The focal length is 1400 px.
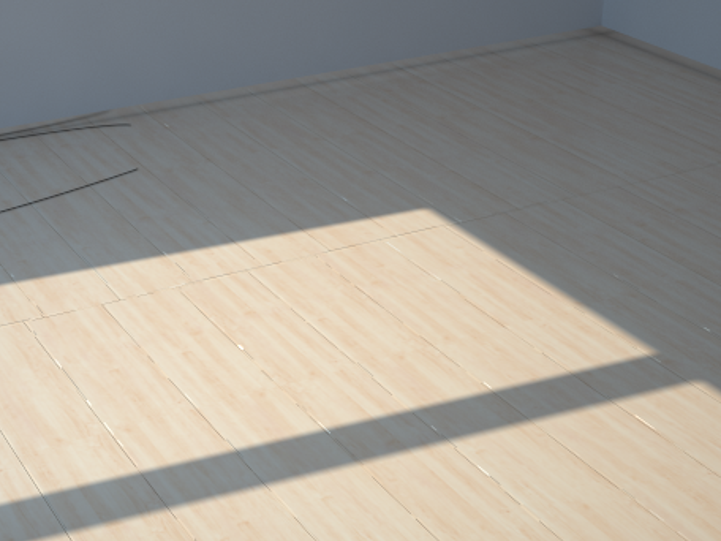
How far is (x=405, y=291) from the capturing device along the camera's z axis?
439cm

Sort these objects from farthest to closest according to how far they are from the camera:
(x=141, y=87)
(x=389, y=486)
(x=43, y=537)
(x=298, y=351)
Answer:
(x=141, y=87)
(x=298, y=351)
(x=389, y=486)
(x=43, y=537)

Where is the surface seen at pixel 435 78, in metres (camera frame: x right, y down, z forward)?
(0.33, -0.85, 6.35)

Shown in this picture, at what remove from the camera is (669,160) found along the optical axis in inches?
214

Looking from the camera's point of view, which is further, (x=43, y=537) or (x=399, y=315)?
(x=399, y=315)

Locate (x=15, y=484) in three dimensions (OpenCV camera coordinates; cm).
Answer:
(-85, 53, 338)

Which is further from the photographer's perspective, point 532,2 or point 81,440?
point 532,2

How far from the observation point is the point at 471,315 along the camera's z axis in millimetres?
4247

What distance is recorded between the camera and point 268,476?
3.43 meters

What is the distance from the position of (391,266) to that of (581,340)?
2.39ft

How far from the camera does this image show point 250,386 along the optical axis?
384 centimetres

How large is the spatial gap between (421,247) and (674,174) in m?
1.17

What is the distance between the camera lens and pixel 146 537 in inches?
126

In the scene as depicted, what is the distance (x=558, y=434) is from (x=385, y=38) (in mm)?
3118

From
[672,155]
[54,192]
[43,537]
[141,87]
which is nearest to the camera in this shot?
[43,537]

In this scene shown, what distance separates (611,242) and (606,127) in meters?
1.15

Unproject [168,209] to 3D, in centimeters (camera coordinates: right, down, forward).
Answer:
(-68, -22, 496)

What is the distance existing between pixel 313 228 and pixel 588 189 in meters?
1.06

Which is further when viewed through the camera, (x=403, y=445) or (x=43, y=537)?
(x=403, y=445)

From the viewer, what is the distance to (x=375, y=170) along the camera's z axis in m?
5.33

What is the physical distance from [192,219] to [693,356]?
180 centimetres

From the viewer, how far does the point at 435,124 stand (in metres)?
5.80

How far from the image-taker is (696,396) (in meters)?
3.84
